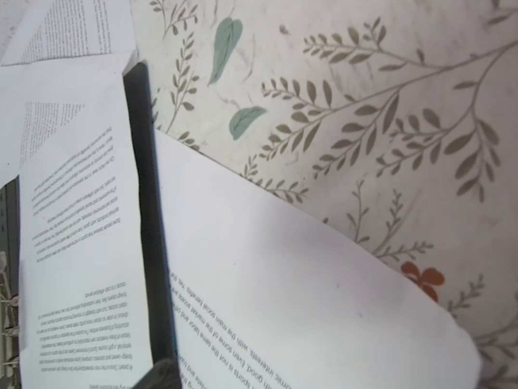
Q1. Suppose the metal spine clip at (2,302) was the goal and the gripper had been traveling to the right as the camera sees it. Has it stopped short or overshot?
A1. overshot

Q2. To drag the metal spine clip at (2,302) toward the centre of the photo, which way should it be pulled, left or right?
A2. right

